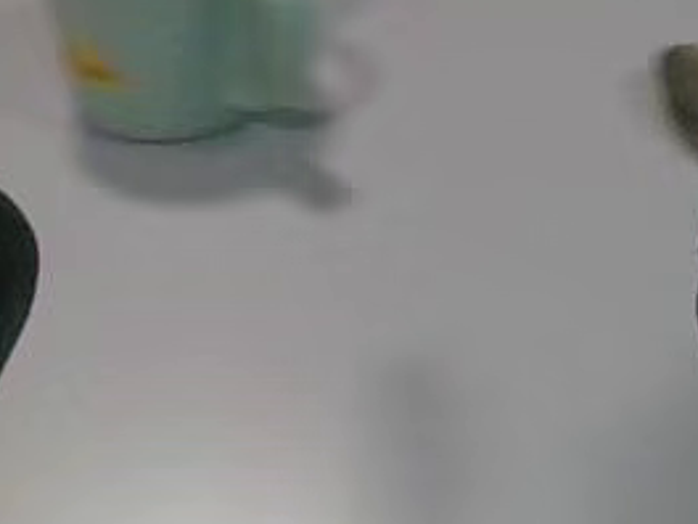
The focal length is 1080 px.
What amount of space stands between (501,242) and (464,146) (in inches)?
1.78

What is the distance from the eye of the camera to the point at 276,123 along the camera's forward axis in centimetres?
34.7

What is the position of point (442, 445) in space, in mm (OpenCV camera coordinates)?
(21, 41, 249)

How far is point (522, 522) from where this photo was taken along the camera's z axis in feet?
0.77

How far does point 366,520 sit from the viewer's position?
235mm

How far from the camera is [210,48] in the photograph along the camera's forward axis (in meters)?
0.31

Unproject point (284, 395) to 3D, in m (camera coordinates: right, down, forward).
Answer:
(-0.016, 0.031, 0.261)

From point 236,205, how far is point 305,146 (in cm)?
3.4

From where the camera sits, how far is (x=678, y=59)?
1.122 ft

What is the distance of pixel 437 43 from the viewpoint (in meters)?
0.38

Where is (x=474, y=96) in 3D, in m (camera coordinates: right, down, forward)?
(0.041, -0.054, 0.353)

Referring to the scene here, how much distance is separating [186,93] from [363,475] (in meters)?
0.14

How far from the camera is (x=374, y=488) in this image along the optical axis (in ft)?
0.79

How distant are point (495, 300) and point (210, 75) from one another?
109 mm

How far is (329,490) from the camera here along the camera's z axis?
241 mm

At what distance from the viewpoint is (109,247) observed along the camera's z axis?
304mm
